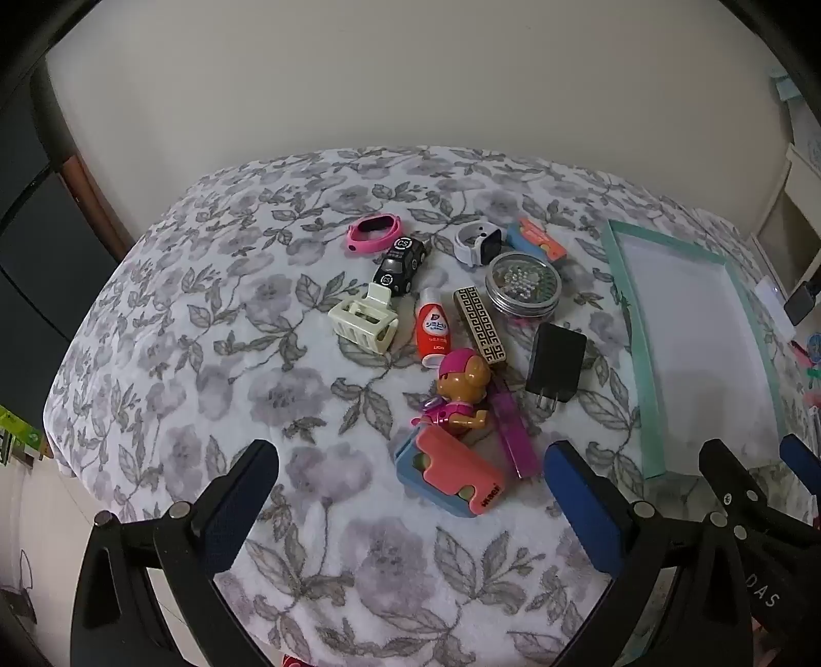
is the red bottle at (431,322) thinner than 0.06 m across yes
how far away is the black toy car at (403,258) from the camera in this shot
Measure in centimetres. It's 29.1 cm away.
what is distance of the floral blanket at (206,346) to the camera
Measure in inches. 11.5 in from the camera.
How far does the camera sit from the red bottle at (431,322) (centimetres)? It's 25.7 cm away.
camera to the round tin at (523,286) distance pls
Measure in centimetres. Maybe 25.8 cm.
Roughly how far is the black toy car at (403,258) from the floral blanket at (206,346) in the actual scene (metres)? Around 0.230 m.
